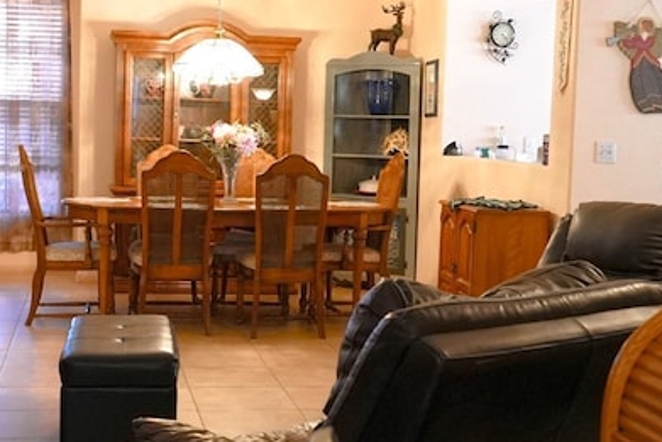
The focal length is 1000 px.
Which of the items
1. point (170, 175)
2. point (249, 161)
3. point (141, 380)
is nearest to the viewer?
point (141, 380)

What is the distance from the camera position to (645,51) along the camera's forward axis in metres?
5.51

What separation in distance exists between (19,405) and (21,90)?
4201 millimetres

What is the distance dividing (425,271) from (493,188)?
127 cm

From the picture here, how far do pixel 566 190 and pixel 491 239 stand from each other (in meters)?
0.51

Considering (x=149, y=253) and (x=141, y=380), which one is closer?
(x=141, y=380)

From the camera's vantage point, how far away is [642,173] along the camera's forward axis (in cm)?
558

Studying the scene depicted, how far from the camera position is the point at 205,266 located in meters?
5.70

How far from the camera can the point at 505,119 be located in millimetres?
7459

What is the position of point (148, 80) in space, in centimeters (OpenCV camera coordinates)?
(-139, -107, 756)

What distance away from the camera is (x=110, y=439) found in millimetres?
3431

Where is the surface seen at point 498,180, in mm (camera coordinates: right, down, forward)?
(1069, -260, 6533)

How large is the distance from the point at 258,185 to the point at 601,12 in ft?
6.77

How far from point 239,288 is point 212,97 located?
83.2 inches

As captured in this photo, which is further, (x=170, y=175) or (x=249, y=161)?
(x=249, y=161)

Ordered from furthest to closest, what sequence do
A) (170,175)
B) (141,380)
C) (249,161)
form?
(249,161) > (170,175) > (141,380)

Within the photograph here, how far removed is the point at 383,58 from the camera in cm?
777

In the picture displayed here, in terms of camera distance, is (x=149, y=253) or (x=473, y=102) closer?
(x=149, y=253)

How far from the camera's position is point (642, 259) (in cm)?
407

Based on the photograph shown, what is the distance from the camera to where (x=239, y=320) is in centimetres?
618

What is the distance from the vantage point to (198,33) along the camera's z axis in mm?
7540

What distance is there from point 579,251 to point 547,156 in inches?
66.7

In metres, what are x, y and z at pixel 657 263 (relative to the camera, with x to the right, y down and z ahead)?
(1.28, 0.17, 4.05)
